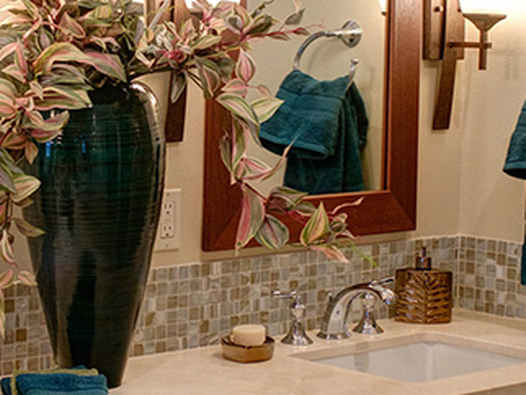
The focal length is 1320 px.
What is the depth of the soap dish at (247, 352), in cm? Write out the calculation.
Edges: (221, 350), (273, 350)
Real size ≈ 10.4 cm
Size in pixels = 273 - 221 = 52 px
Depth = focal length * real size / size in pixels = 1320 * 10.4 / 52 = 264.0 cm
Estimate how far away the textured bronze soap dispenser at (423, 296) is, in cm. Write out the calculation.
Edges: (395, 291), (452, 291)
Real size ≈ 13.3 cm
Size in pixels = 452 - 395 = 57 px
Depth = focal length * real size / size in pixels = 1320 * 13.3 / 57 = 308.0 cm
